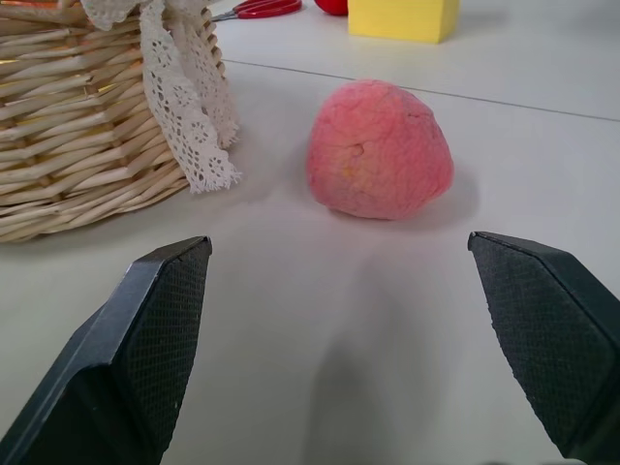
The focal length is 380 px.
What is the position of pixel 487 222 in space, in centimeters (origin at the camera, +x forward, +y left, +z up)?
(17.7, -8.5, 0.5)

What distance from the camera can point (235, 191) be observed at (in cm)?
21.5

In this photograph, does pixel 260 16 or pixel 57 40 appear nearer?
pixel 57 40

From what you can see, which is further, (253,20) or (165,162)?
(253,20)

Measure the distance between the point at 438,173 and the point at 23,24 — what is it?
17.3 centimetres

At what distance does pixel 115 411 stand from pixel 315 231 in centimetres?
13.2

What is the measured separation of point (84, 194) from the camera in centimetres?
17.8

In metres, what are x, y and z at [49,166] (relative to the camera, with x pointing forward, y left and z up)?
(0.164, 0.111, 0.029)

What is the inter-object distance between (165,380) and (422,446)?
79mm

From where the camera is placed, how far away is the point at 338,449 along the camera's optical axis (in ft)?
0.36

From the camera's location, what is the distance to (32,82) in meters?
0.15

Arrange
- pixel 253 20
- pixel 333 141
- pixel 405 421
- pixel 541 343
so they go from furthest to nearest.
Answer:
pixel 253 20, pixel 333 141, pixel 405 421, pixel 541 343

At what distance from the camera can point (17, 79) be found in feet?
0.47

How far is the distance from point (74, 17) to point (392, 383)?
0.18 meters

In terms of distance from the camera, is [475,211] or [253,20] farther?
[253,20]

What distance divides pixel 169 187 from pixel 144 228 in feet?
0.08

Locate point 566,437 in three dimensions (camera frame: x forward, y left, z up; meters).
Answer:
(0.066, -0.045, -0.036)

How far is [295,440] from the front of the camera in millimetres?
112

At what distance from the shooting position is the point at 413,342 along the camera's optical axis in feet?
0.44

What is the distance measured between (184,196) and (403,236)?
122mm

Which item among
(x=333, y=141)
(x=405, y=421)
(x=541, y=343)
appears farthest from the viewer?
(x=333, y=141)

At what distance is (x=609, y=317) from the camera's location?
0.06m

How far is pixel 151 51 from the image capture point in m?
0.16
